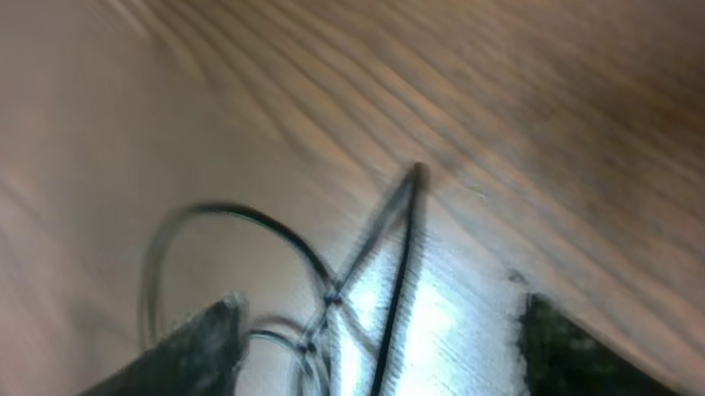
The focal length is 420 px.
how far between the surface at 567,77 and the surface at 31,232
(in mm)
427 mm.
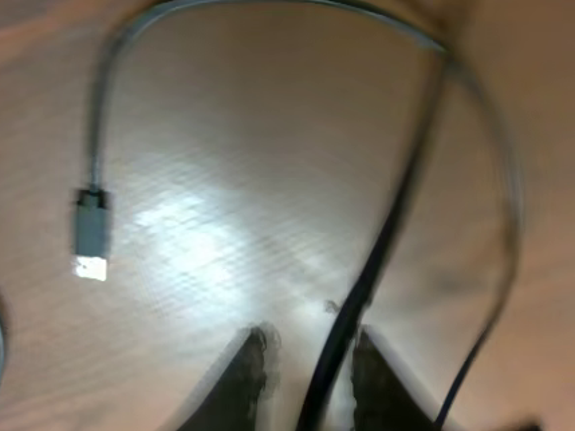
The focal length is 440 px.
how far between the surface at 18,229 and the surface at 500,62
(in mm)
235 mm.
